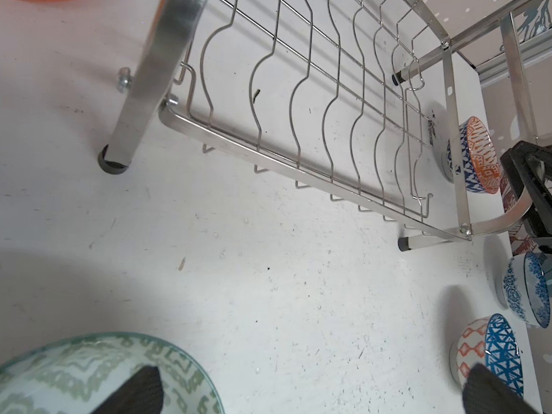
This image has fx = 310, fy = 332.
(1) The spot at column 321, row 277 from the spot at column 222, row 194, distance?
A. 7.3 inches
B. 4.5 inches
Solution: B. 4.5 inches
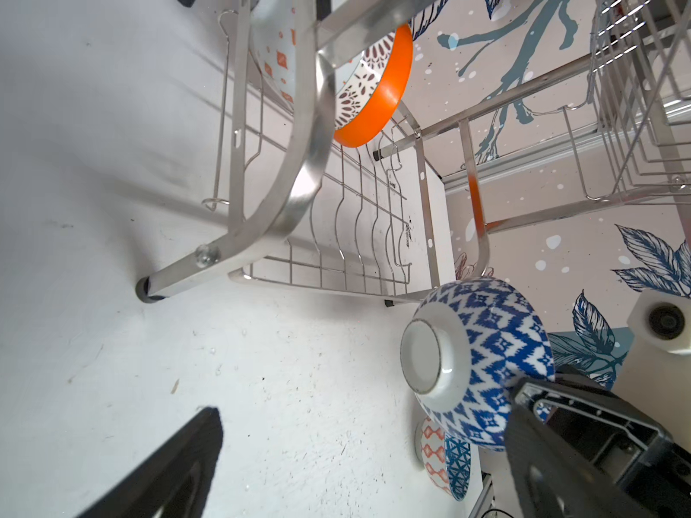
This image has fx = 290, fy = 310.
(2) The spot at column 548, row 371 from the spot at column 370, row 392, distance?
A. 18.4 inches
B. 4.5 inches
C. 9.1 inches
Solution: C. 9.1 inches
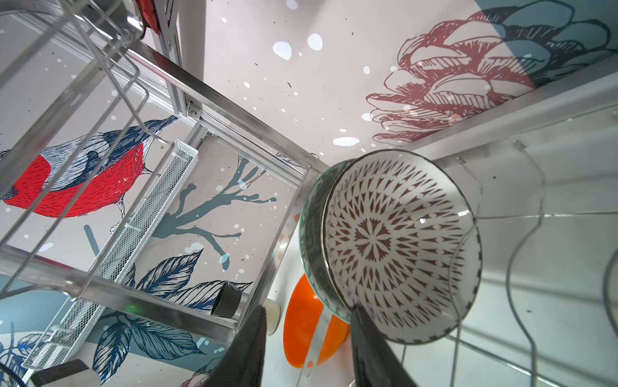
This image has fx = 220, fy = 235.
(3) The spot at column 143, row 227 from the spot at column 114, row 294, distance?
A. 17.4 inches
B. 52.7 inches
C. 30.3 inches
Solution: A. 17.4 inches
